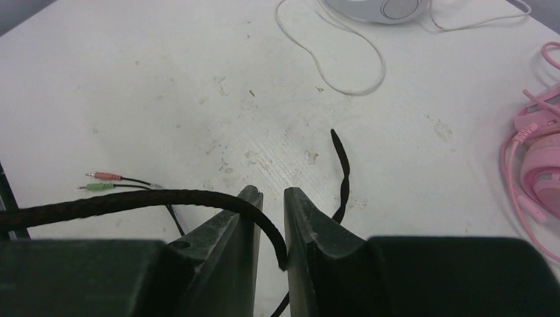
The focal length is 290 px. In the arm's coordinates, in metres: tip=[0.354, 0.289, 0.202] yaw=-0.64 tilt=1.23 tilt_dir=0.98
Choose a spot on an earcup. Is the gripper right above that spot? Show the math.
Earcup: at (539, 177)
Going straight down, the gripper lands at: (296, 231)
Error right in the image ≈ 0.235 m
Error up in the image ≈ 0.041 m
Image right, in the arm's axes = (cos(yaw), sin(yaw)) = (cos(-0.64), sin(-0.64)) = (0.802, -0.597)
Image up, in the arm's axes = (-sin(yaw), cos(yaw)) = (0.597, 0.802)
Move = error right * image right + error up * image up = 0.235 * (0.802, -0.597) + 0.041 * (0.597, 0.802) = (0.213, -0.107) m
Target = tip + move = (0.354, 0.289) + (0.213, -0.107) = (0.567, 0.182) m
Length of the move = sqrt(0.213^2 + (-0.107)^2) = 0.238 m
Lined up (within 0.02 m)? 0.238 >= 0.02, so no
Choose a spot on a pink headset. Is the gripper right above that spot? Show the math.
Pink headset: at (535, 132)
Going straight down, the gripper lands at: (296, 231)
Error right in the image ≈ 0.242 m
Error up in the image ≈ 0.088 m
Image right, in the arm's axes = (cos(yaw), sin(yaw)) = (cos(-0.64), sin(-0.64)) = (0.802, -0.597)
Image up, in the arm's axes = (-sin(yaw), cos(yaw)) = (0.597, 0.802)
Move = error right * image right + error up * image up = 0.242 * (0.802, -0.597) + 0.088 * (0.597, 0.802) = (0.247, -0.074) m
Target = tip + move = (0.354, 0.289) + (0.247, -0.074) = (0.601, 0.215) m
Length of the move = sqrt(0.247^2 + (-0.074)^2) = 0.258 m
Lined up (within 0.02 m)? 0.258 >= 0.02, so no
